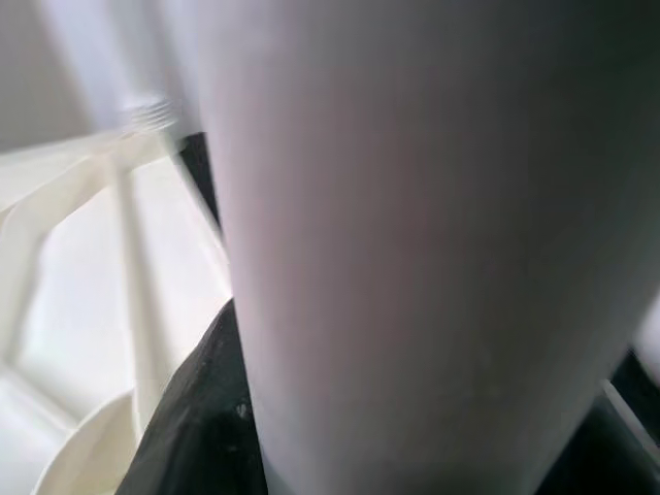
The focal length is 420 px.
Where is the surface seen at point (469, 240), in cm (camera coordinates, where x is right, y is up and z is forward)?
(1.6, 0.0, 4.7)

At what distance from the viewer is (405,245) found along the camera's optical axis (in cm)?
4.8

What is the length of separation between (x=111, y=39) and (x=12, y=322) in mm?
357

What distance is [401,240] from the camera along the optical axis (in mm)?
48

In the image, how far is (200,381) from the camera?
6.3cm

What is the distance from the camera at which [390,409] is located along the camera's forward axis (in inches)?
2.26

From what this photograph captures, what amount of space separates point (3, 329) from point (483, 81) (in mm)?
280

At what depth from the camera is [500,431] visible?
0.06m

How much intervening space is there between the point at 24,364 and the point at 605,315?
0.24 metres

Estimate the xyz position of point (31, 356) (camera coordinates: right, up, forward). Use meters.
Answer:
(-0.148, -0.056, 0.205)

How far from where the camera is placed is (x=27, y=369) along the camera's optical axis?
195 millimetres

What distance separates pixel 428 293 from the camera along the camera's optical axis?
0.162 ft

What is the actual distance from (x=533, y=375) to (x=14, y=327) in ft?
0.88

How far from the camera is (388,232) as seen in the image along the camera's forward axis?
4.8 cm

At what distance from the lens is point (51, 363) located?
0.20m

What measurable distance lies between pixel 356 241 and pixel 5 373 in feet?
0.73

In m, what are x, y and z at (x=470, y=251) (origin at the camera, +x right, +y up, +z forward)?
(0.016, -0.001, 0.047)

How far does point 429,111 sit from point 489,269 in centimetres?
1.9
